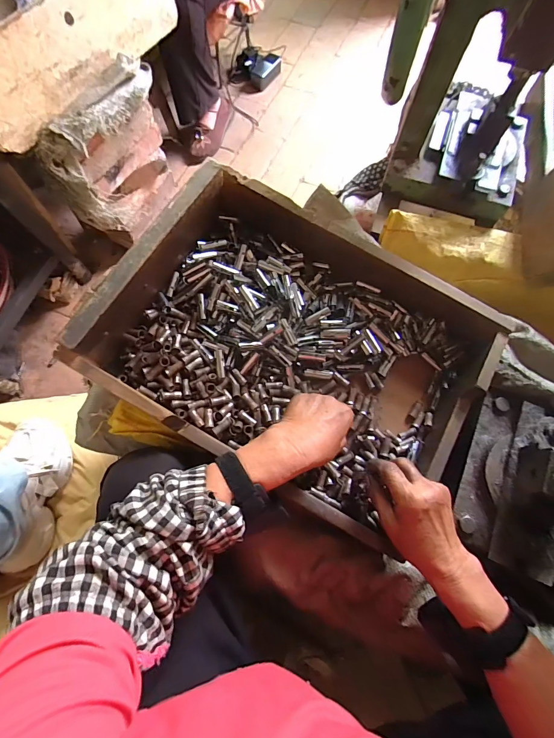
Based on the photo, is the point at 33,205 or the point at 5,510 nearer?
the point at 5,510

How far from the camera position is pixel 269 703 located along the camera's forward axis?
0.31m

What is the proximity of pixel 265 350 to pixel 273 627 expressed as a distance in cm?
60.8

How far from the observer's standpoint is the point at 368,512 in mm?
447

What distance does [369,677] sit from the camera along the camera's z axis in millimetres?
712

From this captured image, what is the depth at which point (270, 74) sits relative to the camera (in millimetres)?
1229

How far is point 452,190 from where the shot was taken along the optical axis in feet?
2.02

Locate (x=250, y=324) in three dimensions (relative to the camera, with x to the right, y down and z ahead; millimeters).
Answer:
(-36, -60, 472)

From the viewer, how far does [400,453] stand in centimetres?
46.6

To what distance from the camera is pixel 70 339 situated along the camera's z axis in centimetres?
38.1

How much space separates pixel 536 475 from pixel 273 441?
0.960 ft

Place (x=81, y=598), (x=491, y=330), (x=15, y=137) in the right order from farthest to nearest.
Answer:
(x=15, y=137)
(x=491, y=330)
(x=81, y=598)

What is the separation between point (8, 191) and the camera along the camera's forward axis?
744 millimetres

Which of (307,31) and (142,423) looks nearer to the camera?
(142,423)

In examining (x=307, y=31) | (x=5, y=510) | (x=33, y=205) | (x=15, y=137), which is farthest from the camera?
(x=307, y=31)

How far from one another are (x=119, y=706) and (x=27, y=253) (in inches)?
42.49

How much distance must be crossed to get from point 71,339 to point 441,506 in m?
0.42

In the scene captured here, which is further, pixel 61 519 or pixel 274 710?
pixel 61 519

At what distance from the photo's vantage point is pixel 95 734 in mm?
207

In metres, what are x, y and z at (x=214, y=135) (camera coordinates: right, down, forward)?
(-0.198, -0.740, 1.127)

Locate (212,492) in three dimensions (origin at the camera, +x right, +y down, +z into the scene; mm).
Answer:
(-63, 121, 348)

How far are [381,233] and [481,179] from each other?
18.1 centimetres

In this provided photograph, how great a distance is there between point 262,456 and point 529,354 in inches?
15.46
